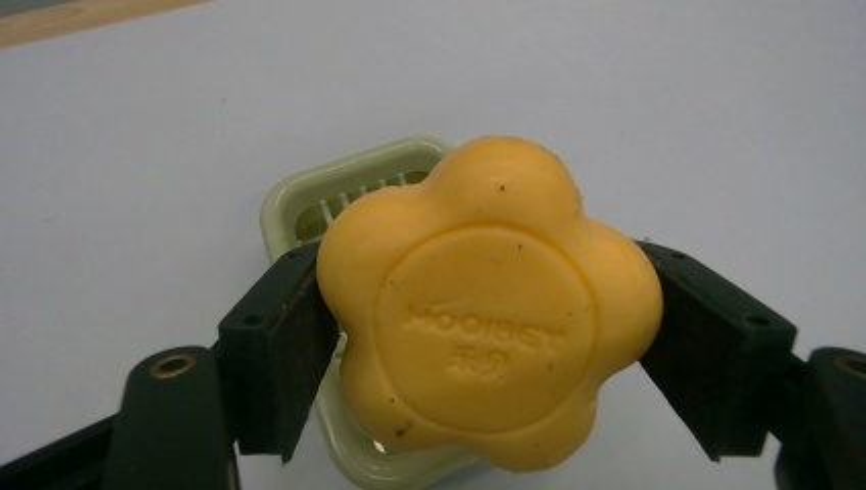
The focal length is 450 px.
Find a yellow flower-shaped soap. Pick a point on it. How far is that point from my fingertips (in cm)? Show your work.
Where the fingertips would meet: pixel (470, 274), depth ≈ 11.4 cm
Yellow flower-shaped soap: pixel (491, 292), depth ≈ 7.0 cm
Forward = object depth − fingertip depth = 7.0 − 11.4 = -4.4 cm
Right of the fingertips ≈ -0.1 cm
Down from the fingertips ≈ 0.0 cm
Distance = √(forward² + right² + down²) = √((-4.4)² + (-0.1)² + 0.0²) = 4.4 cm
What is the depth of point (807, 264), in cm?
19.7
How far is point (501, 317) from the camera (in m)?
0.070
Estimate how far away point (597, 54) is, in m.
0.260
